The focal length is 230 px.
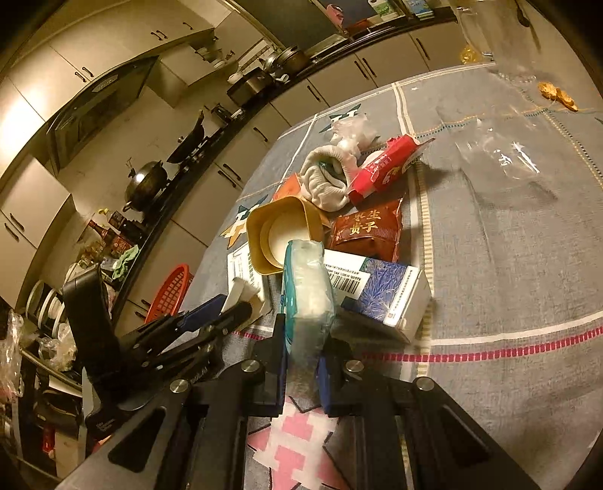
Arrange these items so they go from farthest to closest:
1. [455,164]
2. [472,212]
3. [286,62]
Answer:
[286,62], [455,164], [472,212]

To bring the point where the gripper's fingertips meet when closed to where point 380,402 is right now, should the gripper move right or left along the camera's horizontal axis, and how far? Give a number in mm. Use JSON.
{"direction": "right", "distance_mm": 24}

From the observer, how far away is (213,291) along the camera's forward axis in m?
0.302

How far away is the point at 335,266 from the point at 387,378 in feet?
0.287

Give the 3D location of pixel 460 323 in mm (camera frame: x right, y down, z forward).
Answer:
(96, 37, 108)

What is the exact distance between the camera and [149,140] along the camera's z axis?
1227 mm

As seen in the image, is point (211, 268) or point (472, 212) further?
point (211, 268)

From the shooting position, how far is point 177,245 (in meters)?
0.907

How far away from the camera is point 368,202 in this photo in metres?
0.213

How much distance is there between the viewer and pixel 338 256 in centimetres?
15.1

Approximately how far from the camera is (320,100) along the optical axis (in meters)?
1.283

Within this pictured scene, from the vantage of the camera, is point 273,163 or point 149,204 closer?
point 273,163

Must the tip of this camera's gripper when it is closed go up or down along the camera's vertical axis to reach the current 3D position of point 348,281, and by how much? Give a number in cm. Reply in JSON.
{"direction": "up", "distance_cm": 2.4}

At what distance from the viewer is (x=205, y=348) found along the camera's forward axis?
14.7cm

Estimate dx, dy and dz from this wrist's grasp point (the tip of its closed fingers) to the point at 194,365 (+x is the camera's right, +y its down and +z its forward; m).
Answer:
(-0.068, 0.033, 0.001)

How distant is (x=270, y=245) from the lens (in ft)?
0.733

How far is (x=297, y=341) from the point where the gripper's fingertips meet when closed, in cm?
4.6

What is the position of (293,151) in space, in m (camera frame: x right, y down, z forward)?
(-0.007, -0.215, 0.421)

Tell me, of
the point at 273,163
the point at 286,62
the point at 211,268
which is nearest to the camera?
the point at 211,268

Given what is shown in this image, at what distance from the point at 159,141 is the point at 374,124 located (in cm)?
162.1

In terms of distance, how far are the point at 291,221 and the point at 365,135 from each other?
15.3 centimetres

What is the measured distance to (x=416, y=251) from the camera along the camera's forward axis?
154mm

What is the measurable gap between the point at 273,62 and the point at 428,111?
1.821 meters

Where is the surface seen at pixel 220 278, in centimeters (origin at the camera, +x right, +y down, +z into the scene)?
(-10.6, 2.6, 30.7)

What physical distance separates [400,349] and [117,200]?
5.177 feet

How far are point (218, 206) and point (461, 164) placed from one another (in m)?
1.079

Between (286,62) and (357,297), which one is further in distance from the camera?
(286,62)
